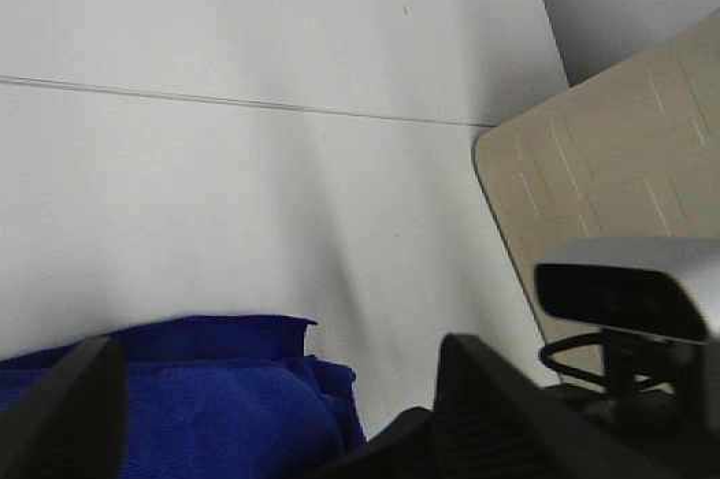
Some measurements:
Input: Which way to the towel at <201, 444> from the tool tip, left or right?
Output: left
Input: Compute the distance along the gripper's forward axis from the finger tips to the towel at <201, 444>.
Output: ~4.2 in
